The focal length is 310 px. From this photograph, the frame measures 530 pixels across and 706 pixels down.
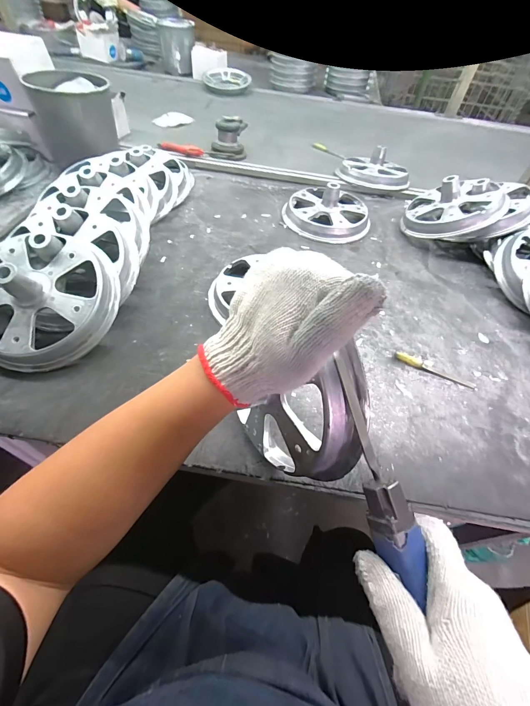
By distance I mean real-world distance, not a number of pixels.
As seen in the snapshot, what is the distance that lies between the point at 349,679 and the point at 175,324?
1.744ft

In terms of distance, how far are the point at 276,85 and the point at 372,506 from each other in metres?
1.67

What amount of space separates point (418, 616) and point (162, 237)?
0.68m

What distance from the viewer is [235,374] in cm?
22.6

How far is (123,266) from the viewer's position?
48.2cm

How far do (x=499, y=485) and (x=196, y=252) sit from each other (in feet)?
2.02

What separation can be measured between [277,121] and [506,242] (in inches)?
38.78

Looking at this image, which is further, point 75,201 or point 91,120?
point 91,120

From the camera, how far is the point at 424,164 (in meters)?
1.08

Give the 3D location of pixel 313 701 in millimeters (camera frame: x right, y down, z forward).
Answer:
(49, 359, 314)

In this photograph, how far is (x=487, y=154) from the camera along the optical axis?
1.02 m

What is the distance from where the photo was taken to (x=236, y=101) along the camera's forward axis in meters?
1.23

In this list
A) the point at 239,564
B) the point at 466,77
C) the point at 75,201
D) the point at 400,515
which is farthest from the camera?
the point at 466,77

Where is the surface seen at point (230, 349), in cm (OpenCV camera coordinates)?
(-2.6, -0.3, 23.0)

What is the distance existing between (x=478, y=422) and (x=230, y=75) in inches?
63.16

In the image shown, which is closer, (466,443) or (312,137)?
(466,443)

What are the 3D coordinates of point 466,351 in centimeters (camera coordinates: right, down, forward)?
(33.8, -0.2, 51.3)

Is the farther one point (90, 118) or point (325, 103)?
point (325, 103)

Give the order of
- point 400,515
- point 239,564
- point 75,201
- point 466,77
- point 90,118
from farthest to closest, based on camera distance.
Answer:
point 466,77 → point 239,564 → point 90,118 → point 75,201 → point 400,515

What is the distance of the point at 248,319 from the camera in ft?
0.73

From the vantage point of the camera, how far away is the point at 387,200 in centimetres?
81.7

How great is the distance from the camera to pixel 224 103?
3.982 feet

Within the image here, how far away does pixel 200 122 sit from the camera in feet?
3.60
